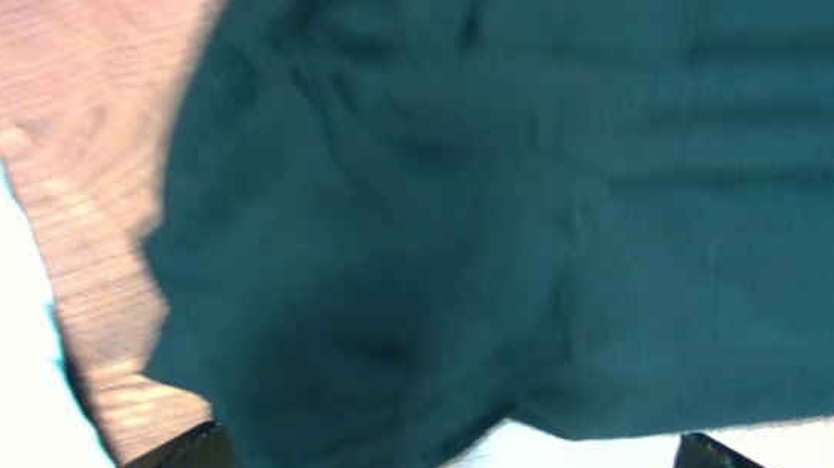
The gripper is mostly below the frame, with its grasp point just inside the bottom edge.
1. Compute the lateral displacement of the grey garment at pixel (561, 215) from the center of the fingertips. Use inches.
right by 2.0in
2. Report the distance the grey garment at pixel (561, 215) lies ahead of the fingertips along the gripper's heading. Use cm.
around 15.2cm
